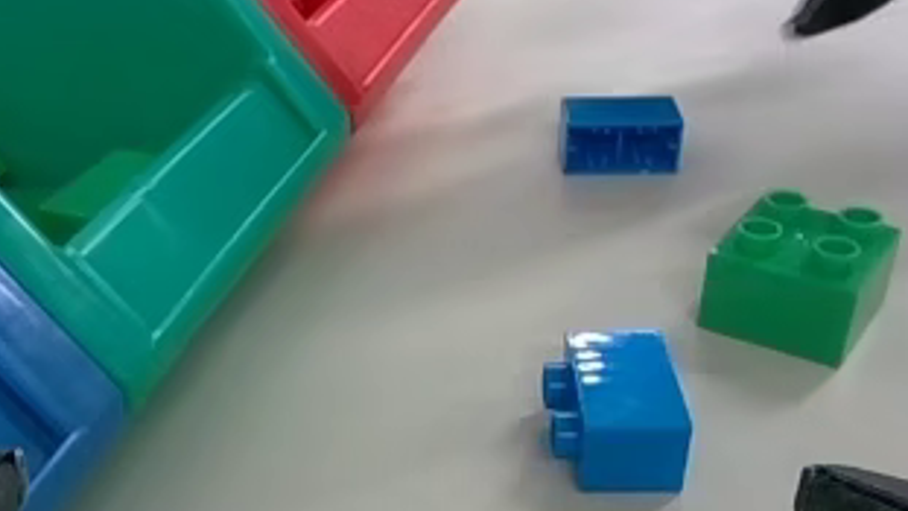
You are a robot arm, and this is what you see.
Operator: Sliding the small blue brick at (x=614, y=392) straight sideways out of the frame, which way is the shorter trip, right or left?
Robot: Right.
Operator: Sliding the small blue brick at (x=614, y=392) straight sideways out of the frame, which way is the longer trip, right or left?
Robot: Left.
